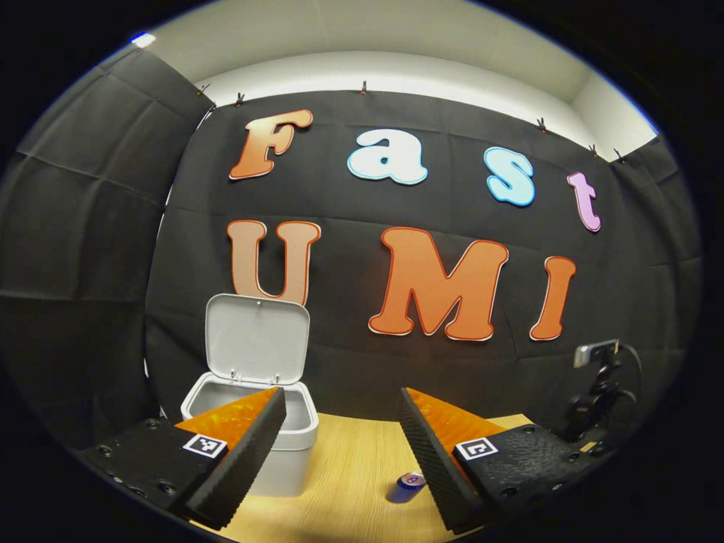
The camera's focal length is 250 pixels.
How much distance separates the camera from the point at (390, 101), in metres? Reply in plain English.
From the viewpoint of this photo, the point at (390, 101) is 0.690 metres away.
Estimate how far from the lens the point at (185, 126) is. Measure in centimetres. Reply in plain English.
In this image, the depth of the point at (185, 126) is roughly 66.7 centimetres.
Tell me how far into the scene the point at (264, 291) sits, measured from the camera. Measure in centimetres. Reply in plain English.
The camera sees the point at (264, 291) at a depth of 71.8 centimetres.
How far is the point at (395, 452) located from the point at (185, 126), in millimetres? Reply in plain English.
Between the point at (395, 452) and the point at (185, 126), the distance is 1616 millimetres.
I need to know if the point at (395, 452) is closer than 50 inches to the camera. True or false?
True
